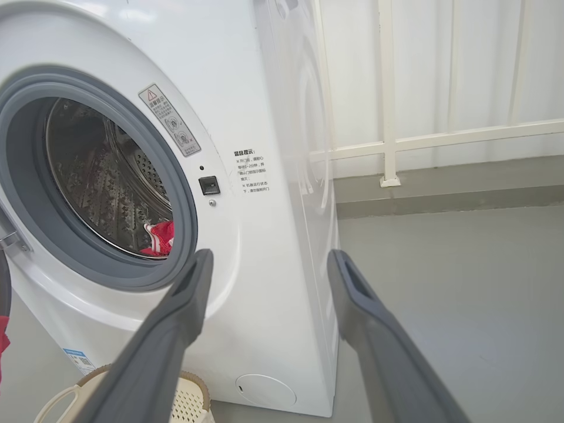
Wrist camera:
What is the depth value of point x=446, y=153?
103.9 centimeters
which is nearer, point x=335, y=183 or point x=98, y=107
point x=98, y=107
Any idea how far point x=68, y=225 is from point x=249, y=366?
39.3 centimeters
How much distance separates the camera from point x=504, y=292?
64.5 centimeters
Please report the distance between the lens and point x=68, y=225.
48.2 centimeters
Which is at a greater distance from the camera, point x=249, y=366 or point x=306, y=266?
point x=249, y=366
